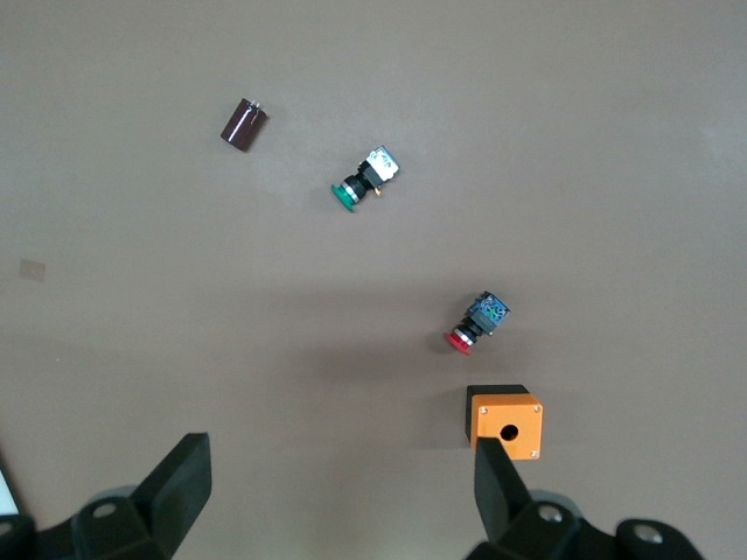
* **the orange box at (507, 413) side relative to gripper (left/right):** right
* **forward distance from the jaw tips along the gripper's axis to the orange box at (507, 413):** 354 millimeters
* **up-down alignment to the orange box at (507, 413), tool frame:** down by 138 millimeters
